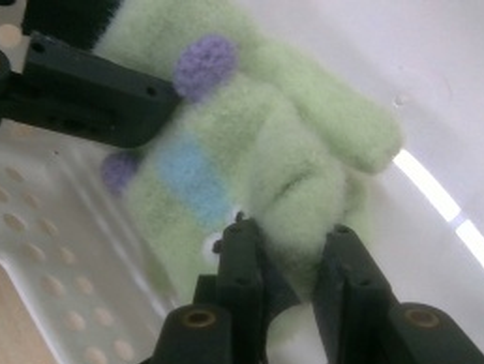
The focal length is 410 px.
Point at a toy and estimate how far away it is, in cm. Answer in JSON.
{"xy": [263, 158], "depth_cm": 9.7}
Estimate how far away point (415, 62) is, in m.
0.153
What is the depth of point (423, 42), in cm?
15.3
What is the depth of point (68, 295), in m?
0.157
